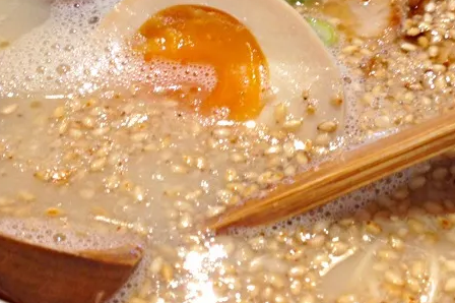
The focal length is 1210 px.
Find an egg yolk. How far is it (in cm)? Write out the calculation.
Position in the image: (212, 53)
Edges: (155, 12), (263, 102)
Apparent span = √((263 - 155)² + (102 - 12)²) = 141 px
True span ≈ 2.7 cm
Distance = focal length × true span / apparent span = 1210 × 2.7 / 141 = 23.2 cm
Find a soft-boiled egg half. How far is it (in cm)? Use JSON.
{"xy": [232, 50], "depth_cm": 23.7}
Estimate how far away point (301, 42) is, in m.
0.24
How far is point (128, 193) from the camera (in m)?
0.22
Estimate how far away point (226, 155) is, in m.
0.23
